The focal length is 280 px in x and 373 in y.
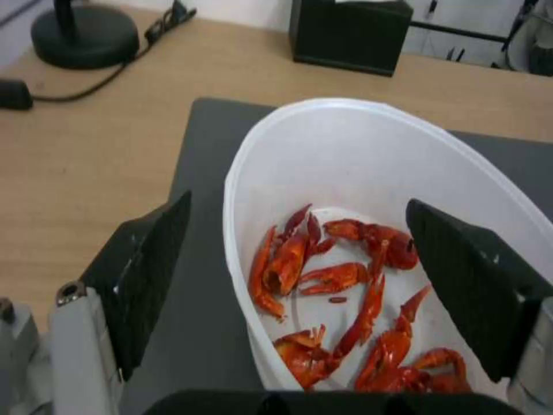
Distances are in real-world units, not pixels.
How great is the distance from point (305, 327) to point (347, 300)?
46 millimetres

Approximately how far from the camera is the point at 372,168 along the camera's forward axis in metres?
0.27

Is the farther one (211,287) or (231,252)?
(211,287)

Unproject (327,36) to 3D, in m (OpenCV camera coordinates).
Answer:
(0.092, -0.226, 0.493)

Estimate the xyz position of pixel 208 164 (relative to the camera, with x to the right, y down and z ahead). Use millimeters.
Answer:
(-82, -39, 343)

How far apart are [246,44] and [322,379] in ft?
1.64

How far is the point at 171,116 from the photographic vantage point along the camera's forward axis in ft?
1.28

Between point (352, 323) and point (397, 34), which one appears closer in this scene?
point (352, 323)

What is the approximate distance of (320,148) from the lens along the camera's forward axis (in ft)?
0.86

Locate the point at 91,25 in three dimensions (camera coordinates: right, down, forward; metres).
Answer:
(-0.306, -0.226, 0.460)

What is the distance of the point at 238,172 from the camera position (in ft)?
0.65

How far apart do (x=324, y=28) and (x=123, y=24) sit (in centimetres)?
34.9

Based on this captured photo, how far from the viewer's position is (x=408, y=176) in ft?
0.86

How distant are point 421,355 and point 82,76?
0.51 m

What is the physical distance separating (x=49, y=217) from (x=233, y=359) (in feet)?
0.70

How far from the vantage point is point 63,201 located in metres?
0.28

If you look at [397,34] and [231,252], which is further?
[397,34]

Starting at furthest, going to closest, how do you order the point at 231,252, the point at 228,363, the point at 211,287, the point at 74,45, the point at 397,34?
1. the point at 397,34
2. the point at 74,45
3. the point at 211,287
4. the point at 228,363
5. the point at 231,252

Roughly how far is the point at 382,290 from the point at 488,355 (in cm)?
17.5

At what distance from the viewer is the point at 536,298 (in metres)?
0.07

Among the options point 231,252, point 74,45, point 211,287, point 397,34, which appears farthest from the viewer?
point 397,34

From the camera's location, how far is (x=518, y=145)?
0.48 m

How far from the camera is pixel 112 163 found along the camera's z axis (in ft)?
1.06
